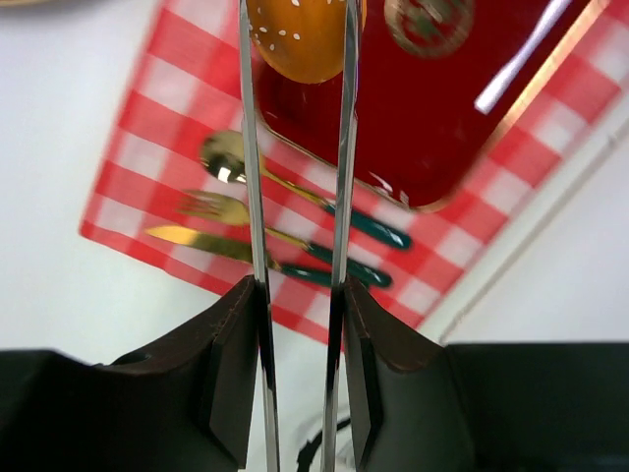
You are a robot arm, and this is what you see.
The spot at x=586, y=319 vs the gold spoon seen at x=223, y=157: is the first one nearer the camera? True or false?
False.
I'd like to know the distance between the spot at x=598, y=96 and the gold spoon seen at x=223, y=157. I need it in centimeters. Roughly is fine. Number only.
27
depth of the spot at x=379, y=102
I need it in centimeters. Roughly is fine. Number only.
28
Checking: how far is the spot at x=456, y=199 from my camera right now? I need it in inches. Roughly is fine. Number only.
12
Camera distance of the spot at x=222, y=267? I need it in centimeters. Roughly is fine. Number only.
33
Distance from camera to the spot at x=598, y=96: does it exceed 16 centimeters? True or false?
True.
